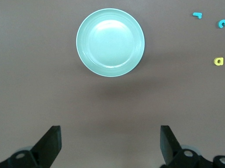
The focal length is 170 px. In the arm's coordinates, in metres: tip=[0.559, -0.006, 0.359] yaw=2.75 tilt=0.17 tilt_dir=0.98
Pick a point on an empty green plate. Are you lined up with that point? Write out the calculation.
Empty green plate: pixel (110, 42)
Going straight down, the gripper lands at: (122, 56)
Error right in the image ≈ -0.033 m
Error up in the image ≈ 0.043 m
Image right, in the arm's axes = (cos(yaw), sin(yaw)) = (cos(2.75), sin(2.75)) = (-0.924, 0.382)
Image up, in the arm's axes = (-sin(yaw), cos(yaw)) = (-0.382, -0.924)
Move = error right · image right + error up · image up = -0.033 · (-0.924, 0.382) + 0.043 · (-0.382, -0.924) = (0.014, -0.052) m
New position = tip + move = (0.559, -0.006) + (0.014, -0.052) = (0.573, -0.058) m
Distance to move = √(0.014² + (-0.052)²) = 0.054 m
Lined up (within 0.02 m)? 0.054 ≥ 0.02, so no
